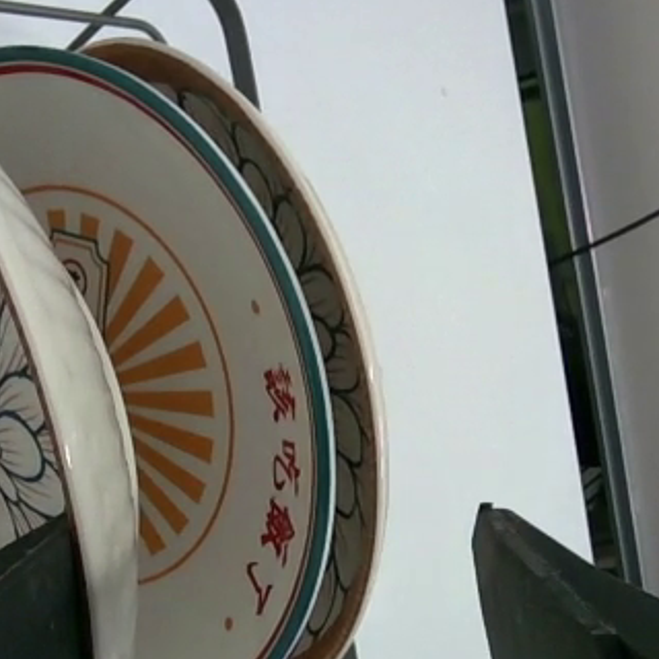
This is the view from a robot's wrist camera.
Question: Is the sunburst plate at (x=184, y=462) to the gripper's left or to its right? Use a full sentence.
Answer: Measured against the claw, the sunburst plate at (x=184, y=462) lies left.

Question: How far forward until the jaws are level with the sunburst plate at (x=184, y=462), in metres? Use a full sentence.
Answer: In the gripper's forward direction, the gap from the tips to the sunburst plate at (x=184, y=462) measures 0.058 m.

